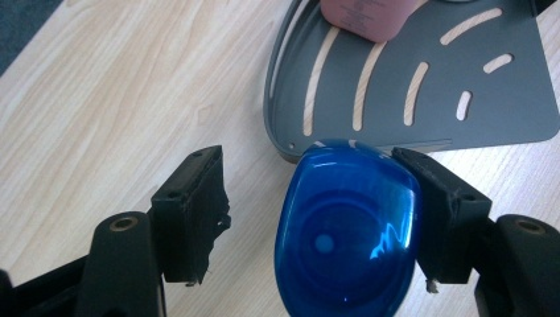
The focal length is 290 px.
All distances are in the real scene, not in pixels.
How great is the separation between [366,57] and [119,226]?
0.748 feet

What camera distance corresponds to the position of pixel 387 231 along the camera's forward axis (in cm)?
7.1

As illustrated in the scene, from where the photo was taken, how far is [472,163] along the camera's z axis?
22.1 cm

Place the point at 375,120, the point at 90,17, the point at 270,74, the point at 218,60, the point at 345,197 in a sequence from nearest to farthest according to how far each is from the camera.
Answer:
the point at 345,197 < the point at 270,74 < the point at 375,120 < the point at 218,60 < the point at 90,17

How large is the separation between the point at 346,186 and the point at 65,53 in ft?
1.05

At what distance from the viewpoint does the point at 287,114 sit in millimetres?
239

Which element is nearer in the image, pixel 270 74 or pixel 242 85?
pixel 270 74

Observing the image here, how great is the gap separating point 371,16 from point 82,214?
11.24 inches

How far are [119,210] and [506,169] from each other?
314 millimetres

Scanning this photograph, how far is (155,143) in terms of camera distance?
25.0 centimetres

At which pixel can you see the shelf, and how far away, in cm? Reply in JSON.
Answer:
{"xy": [502, 111], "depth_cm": 22.2}

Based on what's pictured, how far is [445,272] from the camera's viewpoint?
0.246 ft

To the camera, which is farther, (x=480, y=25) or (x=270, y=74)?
(x=480, y=25)

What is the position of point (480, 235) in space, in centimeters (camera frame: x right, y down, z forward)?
(4.9, 1.9, 7.0)

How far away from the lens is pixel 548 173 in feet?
0.70

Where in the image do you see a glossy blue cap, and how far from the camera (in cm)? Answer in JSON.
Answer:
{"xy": [346, 238], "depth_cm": 7.2}

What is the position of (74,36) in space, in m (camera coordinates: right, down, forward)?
(-0.199, -0.118, 0.275)

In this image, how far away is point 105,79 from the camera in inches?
10.41

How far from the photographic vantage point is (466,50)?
0.762 ft
